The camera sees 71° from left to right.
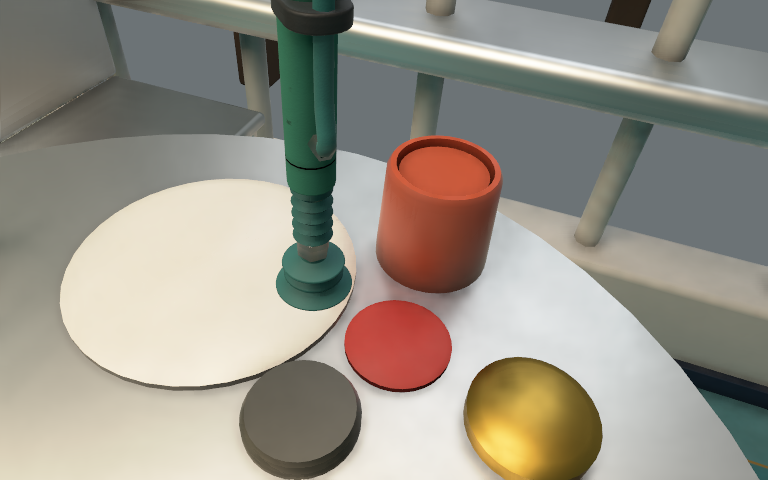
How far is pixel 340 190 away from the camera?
59.7 centimetres

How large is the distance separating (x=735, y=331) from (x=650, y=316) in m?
0.176

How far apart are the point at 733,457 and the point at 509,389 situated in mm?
172

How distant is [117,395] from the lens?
15.70 inches

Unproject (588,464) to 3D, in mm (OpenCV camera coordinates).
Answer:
(141, 155, 369)

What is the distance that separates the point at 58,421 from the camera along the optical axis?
0.381 metres

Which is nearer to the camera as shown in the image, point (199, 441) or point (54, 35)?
point (199, 441)

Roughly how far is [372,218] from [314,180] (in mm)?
381

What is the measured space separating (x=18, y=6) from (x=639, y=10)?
2149 mm

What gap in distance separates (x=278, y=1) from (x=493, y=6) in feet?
3.532

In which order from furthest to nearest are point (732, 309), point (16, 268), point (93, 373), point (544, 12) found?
point (732, 309), point (544, 12), point (16, 268), point (93, 373)

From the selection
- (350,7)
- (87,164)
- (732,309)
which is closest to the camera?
(350,7)

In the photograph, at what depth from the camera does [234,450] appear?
1.229ft

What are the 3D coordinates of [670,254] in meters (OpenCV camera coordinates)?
(0.682, 0.034, 1.271)

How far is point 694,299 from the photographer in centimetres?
119.2

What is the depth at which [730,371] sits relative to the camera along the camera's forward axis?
1.288 meters

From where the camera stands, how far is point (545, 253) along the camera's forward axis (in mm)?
545

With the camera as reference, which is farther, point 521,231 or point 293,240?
point 521,231

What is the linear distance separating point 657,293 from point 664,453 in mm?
919

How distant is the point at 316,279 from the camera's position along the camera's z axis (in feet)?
0.706

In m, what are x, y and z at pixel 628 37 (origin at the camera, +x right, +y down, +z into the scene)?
(0.471, -0.390, 1.030)

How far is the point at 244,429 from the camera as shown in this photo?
1.211 ft
